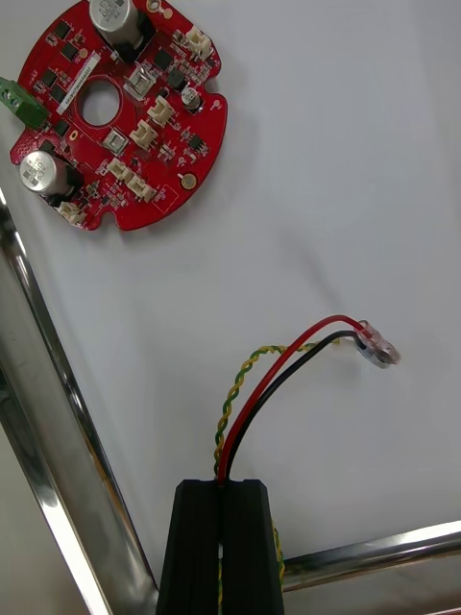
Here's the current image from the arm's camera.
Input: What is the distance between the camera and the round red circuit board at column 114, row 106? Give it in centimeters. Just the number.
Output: 15.5
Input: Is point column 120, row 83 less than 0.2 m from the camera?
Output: yes
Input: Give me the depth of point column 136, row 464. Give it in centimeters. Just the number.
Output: 19.1
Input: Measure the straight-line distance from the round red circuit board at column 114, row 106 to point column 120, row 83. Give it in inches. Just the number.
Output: 0.4
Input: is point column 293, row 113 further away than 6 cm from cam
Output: yes
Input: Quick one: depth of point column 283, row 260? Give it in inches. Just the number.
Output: 6.6
